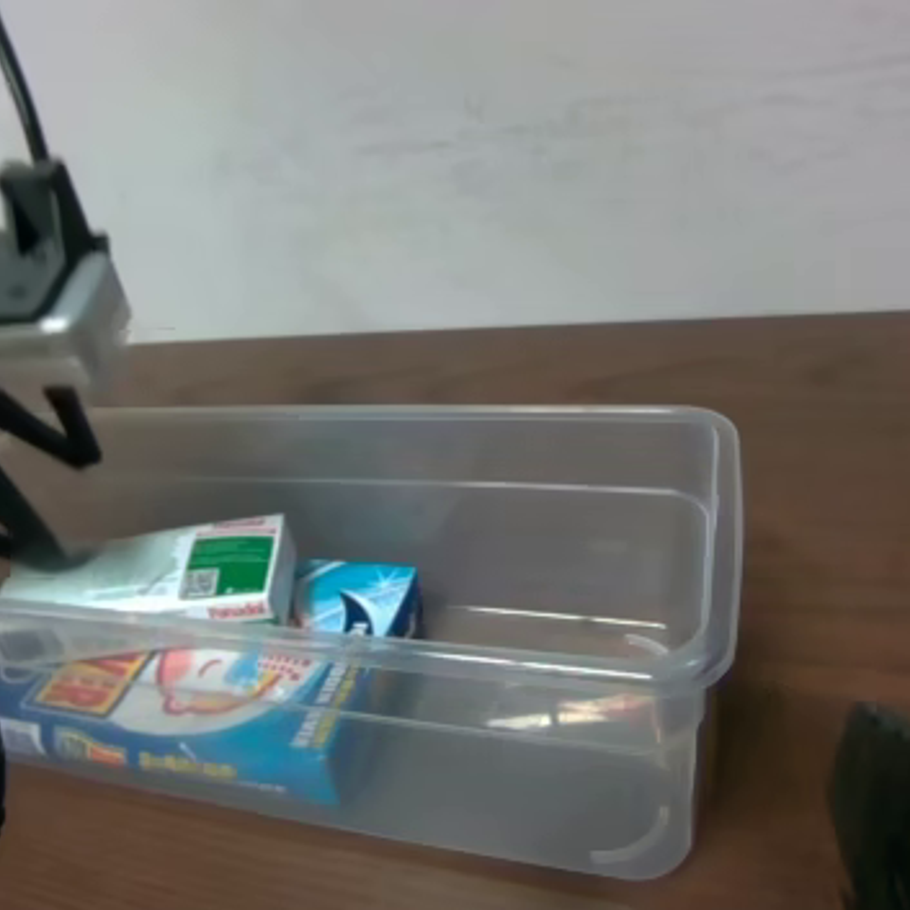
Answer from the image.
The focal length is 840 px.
Suppose the picture is shown in a mirror. Does the blue carton at column 207, row 712 then appear on the left? Answer: no
Would tapping the blue carton at column 207, row 712 from the right move it closer to the middle of the image? Answer: no
